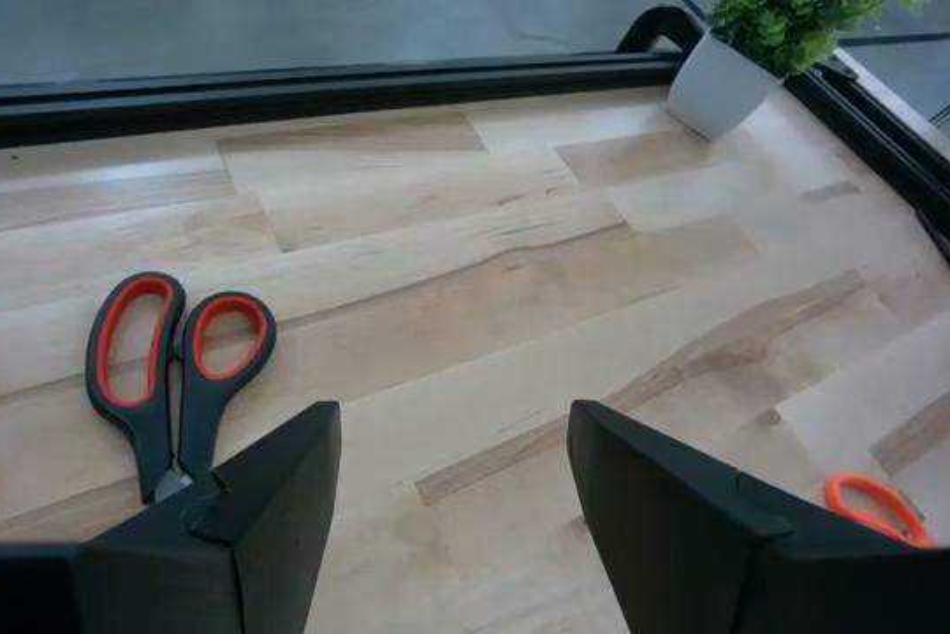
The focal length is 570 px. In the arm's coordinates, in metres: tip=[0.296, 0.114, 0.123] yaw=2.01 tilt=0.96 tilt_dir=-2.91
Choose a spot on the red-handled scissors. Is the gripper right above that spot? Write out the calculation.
Red-handled scissors: pixel (203, 402)
Going straight down, the gripper lands at: (337, 560)
Gap right in the image ~ -0.061 m
Gap up in the image ~ 0.056 m
Image right, in the arm's axes = (cos(yaw), sin(yaw)) = (cos(2.01), sin(2.01)) = (-0.425, 0.905)
Image up, in the arm's axes = (-sin(yaw), cos(yaw)) = (-0.905, -0.425)
Move = gap right * image right + gap up * image up = -0.061 * (-0.425, 0.905) + 0.056 * (-0.905, -0.425) = (-0.025, -0.079) m
Target = tip + move = (0.296, 0.114) + (-0.025, -0.079) = (0.271, 0.035) m
Length of the move = sqrt((-0.025)**2 + (-0.079)**2) = 0.083 m
Lined up (within 0.02 m)? 0.083 >= 0.02, so no
